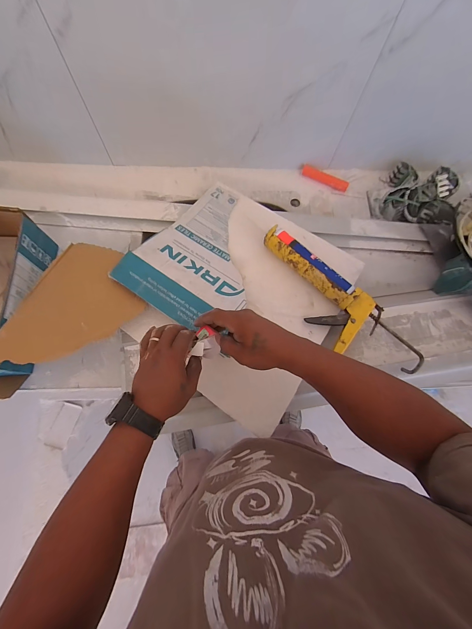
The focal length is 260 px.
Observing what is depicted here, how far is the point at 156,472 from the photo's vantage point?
48.42 inches

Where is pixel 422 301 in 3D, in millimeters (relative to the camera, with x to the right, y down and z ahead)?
(441, -30, 614)

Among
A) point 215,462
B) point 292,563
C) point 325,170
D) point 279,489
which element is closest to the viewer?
point 292,563

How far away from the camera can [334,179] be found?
0.727m

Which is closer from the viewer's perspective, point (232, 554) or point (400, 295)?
point (232, 554)

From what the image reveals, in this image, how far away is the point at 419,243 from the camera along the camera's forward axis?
0.673 metres

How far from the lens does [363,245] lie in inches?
26.61

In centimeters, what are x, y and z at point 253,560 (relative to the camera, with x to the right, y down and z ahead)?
(1.5, 21.4, 22.6)

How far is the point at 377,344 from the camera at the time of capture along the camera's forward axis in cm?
56.5

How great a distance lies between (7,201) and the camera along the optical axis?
2.045 feet

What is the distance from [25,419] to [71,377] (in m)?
0.756

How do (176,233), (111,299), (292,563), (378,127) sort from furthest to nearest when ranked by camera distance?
(378,127) → (176,233) → (111,299) → (292,563)

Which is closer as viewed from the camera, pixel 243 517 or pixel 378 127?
pixel 243 517

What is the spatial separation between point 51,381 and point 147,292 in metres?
0.282

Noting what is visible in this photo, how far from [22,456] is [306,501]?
4.037 ft

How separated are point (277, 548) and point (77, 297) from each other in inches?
19.50

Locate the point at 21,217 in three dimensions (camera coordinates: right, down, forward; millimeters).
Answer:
(-426, -192, 517)

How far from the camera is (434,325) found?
58.8 cm

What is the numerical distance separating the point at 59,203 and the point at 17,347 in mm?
414

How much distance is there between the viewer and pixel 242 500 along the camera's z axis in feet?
0.989

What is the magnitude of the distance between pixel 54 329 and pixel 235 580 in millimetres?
446

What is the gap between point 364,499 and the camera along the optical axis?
0.256 meters
